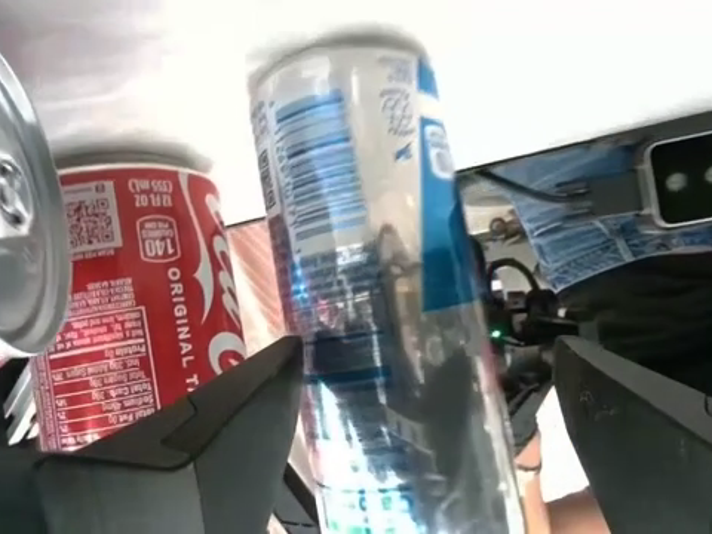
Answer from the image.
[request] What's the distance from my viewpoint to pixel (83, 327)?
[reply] Its depth is about 0.143 m.
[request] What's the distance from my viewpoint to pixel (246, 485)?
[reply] Its depth is about 0.075 m.
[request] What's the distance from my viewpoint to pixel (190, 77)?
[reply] Its depth is about 0.110 m.
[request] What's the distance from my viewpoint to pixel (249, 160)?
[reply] Its depth is about 0.174 m.
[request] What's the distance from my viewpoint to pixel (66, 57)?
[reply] Its depth is about 0.096 m.
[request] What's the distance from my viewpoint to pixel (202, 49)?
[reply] Its depth is about 0.101 m.
